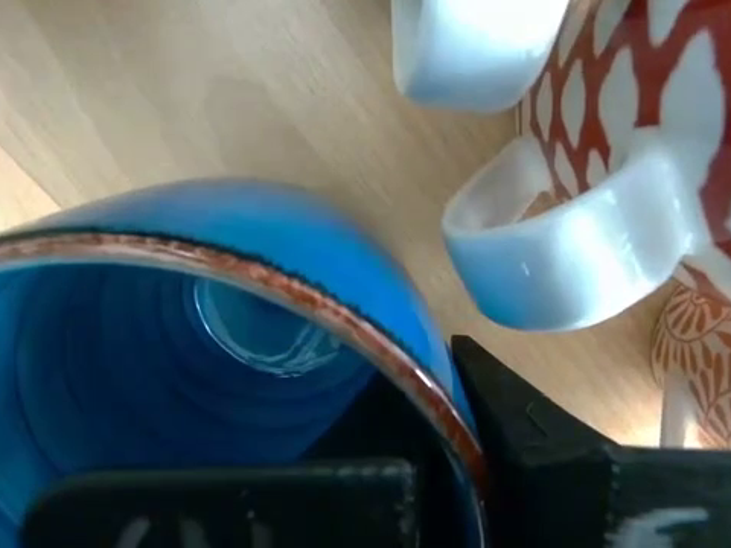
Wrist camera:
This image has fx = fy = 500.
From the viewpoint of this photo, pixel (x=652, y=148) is 0.066 meters away.
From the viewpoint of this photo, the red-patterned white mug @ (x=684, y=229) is 0.067 meters away.
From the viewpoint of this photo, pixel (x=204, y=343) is 0.144 meters away.
